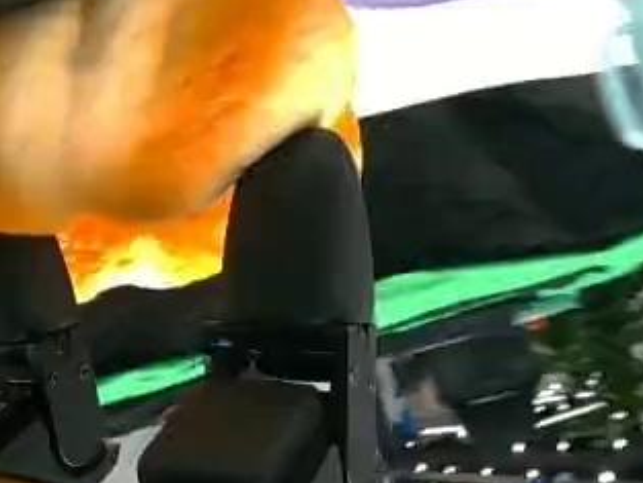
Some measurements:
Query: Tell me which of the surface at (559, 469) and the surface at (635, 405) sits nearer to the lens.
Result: The surface at (635, 405).
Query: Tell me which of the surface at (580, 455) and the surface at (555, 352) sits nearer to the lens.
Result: The surface at (555, 352).
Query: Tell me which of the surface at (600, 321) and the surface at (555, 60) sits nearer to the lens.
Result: The surface at (555, 60).
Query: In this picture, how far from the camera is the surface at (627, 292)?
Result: 4.08 m.
